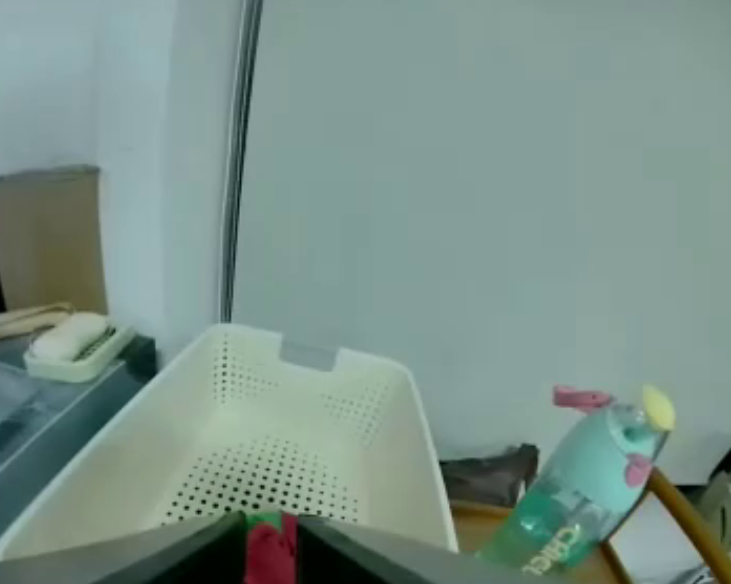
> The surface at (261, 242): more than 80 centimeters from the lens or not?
no
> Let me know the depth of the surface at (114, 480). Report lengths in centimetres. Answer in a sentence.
Seen from the camera, the surface at (114, 480) lies at a depth of 15.8 centimeters.
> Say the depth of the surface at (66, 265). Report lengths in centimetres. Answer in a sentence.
Measured from the camera, the surface at (66, 265) is 30.0 centimeters away.
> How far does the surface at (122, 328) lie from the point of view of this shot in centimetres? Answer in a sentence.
The range from the camera to the surface at (122, 328) is 29.3 centimeters.
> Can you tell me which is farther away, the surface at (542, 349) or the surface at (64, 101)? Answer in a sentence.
Of the surface at (542, 349) and the surface at (64, 101), the one farther from the camera is the surface at (542, 349).
